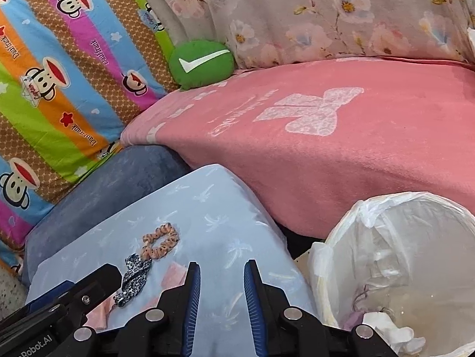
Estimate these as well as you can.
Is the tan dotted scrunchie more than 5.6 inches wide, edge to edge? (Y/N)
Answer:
N
